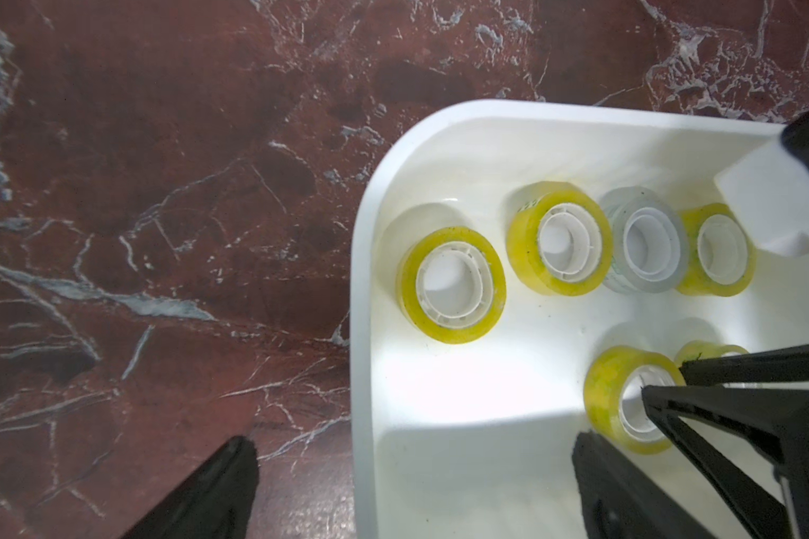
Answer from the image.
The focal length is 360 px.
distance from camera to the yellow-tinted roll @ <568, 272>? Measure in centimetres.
Around 17.6 cm.
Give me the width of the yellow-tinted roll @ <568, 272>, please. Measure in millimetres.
Probably around 52 mm.
